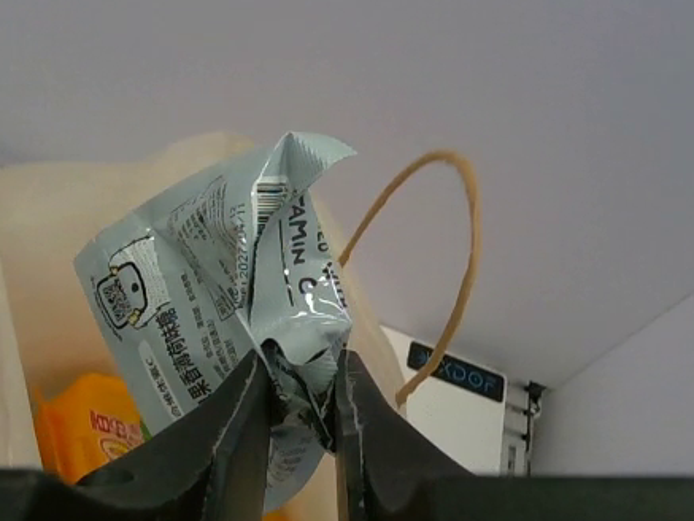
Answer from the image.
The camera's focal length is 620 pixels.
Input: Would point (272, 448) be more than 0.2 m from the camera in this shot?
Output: no
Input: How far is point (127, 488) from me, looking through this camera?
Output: It's 0.068 m away.
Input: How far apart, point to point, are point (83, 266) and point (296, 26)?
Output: Estimated: 0.304 m.
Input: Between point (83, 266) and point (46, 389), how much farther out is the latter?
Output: Approximately 0.209 m.
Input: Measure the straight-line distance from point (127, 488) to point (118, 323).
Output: Close to 0.121 m.
